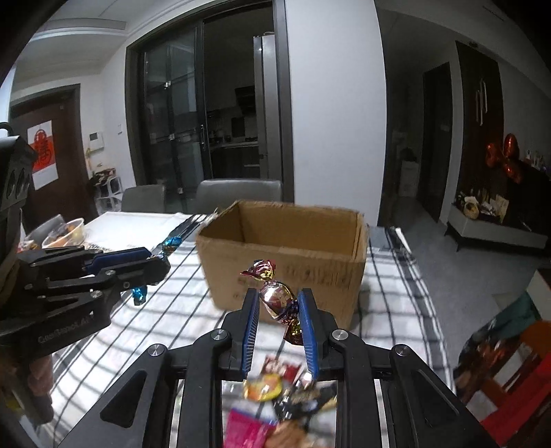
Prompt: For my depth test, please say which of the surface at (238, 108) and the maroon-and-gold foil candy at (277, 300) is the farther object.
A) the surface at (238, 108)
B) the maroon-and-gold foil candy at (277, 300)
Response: A)

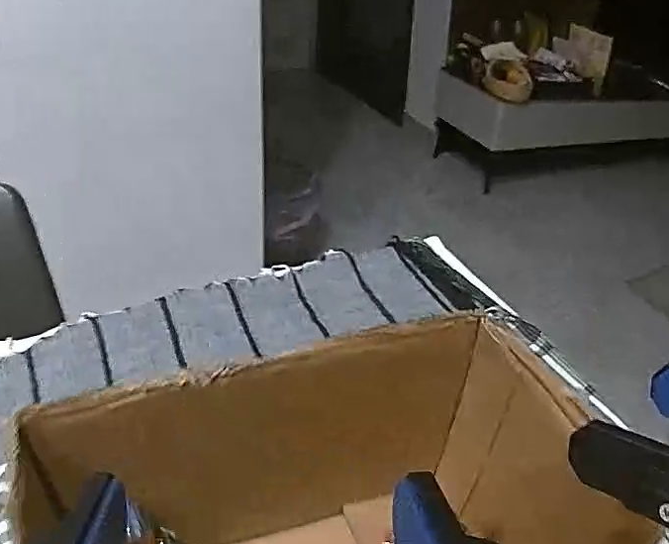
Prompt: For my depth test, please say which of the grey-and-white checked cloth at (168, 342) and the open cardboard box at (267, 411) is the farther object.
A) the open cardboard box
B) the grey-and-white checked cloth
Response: B)

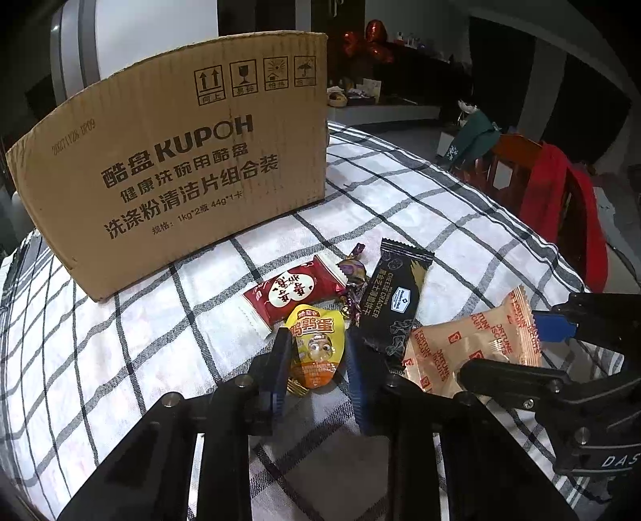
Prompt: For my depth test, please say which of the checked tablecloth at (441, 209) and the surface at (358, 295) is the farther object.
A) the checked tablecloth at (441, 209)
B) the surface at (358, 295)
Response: A)

